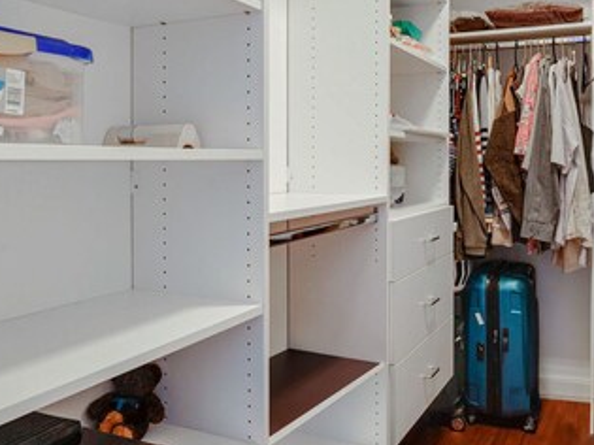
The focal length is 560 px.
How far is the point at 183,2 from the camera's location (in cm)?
108

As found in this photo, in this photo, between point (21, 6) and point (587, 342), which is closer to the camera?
point (21, 6)

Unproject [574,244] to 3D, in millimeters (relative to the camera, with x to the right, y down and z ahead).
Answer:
(1213, 99, 2297)

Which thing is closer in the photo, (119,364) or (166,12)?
(119,364)

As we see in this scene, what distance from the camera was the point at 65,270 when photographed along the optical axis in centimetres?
119

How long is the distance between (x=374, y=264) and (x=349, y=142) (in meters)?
0.38

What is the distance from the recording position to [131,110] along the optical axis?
4.24 feet

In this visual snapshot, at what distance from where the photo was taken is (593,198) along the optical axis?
2234 millimetres

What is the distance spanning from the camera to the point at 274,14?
1.74m

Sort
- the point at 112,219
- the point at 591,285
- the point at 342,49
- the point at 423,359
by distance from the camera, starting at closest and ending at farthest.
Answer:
the point at 112,219
the point at 342,49
the point at 423,359
the point at 591,285

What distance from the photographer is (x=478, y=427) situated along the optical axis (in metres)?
2.51

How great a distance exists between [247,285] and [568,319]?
2104 mm

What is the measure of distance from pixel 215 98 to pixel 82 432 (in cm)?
64

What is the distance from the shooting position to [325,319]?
1.83 m

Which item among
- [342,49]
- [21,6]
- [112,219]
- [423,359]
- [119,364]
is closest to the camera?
[119,364]

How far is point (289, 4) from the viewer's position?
1.79 m

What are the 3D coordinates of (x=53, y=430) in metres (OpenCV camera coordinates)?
(-0.36, 0.31, 0.98)

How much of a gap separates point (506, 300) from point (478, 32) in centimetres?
123

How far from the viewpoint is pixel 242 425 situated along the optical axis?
121 centimetres

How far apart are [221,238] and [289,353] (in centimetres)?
80

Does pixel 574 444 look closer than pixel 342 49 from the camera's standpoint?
No

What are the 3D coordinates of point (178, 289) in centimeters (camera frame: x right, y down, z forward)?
(-24, 13, 127)

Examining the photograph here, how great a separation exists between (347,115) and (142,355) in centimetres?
101
